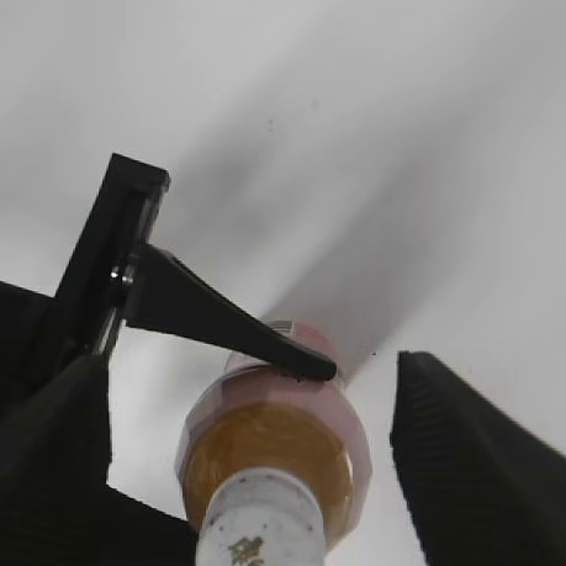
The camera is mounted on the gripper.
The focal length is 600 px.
Question: Estimate how far the bottle at column 275, row 445 sits to the left or right of the gripper tips. In cm, please. Format: JSON Use signs: + is right.
Answer: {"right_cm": 0.7}

Question: Estimate how far the cap at column 263, row 543 sits to the left or right of the gripper tips. In cm, please. Format: JSON Count right as positive.
Answer: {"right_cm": 0.2}

Question: In image space from the wrist cam, does the gripper go up or down toward the cap at column 263, row 543? Format: JSON
Answer: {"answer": "down"}

Question: Compute the distance along the gripper's forward axis from the finger tips to the bottle at column 275, row 445. In cm, please. Format: JSON
Answer: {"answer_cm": 4.4}

Question: How far away from the viewer does the cap at column 263, row 543 sit in cm? Format: JSON
Answer: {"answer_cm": 15.2}

Question: In the tool frame, what's the up-or-down component of the offset to the bottle at column 275, row 445 from the tool axis in cm? Format: JSON Positive means down.
Answer: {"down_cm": 4.9}

